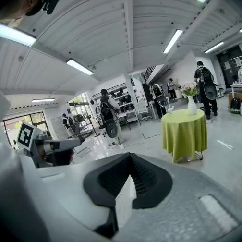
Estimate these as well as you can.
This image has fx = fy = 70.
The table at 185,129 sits 0.50 m from the camera.
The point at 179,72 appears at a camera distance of 3.17 m.
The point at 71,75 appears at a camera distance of 2.34 m.
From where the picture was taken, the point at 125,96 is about 3.17 m away.
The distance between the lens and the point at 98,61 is 2.16 m.
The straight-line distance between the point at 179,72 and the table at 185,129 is 5.17 m.
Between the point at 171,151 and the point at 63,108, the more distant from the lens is the point at 63,108.
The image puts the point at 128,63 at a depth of 2.88 m.
